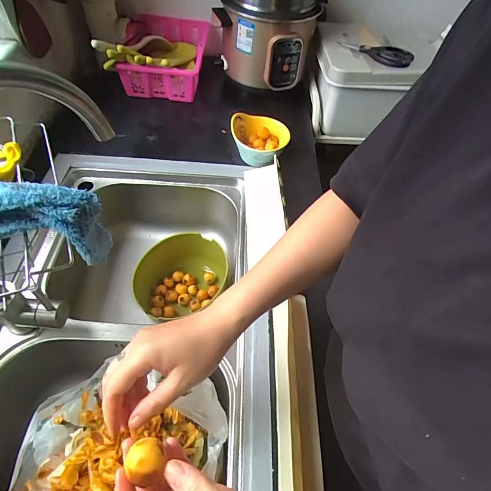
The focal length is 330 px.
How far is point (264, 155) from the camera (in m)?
0.688
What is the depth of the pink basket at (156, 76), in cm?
87.1
